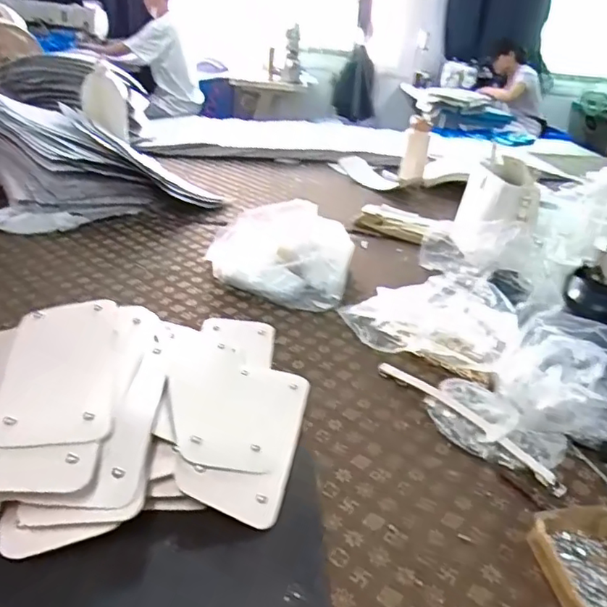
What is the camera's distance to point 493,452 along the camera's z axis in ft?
2.426

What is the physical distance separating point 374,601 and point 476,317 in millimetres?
506

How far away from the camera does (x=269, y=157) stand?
6.519 feet

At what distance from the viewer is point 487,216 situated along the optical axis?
125.4cm

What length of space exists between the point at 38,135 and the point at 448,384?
3.666 feet

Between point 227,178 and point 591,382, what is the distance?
126.3 cm

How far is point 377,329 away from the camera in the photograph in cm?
96.0

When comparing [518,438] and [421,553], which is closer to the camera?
[421,553]

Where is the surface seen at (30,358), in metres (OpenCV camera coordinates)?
(-0.319, 0.064, 0.658)

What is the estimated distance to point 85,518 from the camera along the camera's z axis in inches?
21.80

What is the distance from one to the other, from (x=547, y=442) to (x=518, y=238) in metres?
0.527

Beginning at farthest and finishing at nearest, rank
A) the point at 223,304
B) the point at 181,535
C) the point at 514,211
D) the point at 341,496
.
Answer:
1. the point at 514,211
2. the point at 223,304
3. the point at 341,496
4. the point at 181,535

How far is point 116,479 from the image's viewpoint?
1.875ft

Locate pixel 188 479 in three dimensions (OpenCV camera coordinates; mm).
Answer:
(-125, 191, 613)

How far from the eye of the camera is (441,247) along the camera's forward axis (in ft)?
4.189

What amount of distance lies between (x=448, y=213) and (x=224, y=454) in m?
1.173

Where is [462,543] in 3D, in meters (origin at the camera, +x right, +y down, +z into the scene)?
(0.177, 0.267, 0.628)

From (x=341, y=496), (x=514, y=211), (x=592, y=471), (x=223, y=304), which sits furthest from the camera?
(x=514, y=211)

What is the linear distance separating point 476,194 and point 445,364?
0.523 metres

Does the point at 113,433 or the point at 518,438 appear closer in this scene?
the point at 113,433

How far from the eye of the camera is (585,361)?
786 millimetres

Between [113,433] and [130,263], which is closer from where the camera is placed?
[113,433]

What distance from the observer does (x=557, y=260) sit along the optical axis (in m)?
1.079
